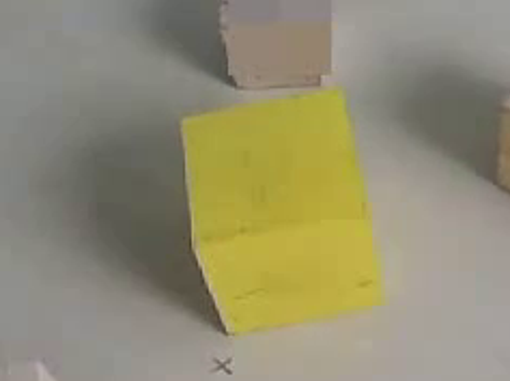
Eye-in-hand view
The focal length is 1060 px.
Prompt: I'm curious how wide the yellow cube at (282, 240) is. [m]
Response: 0.059 m.

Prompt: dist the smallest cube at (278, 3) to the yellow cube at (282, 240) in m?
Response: 0.131 m.

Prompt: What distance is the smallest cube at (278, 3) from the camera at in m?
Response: 0.440 m.

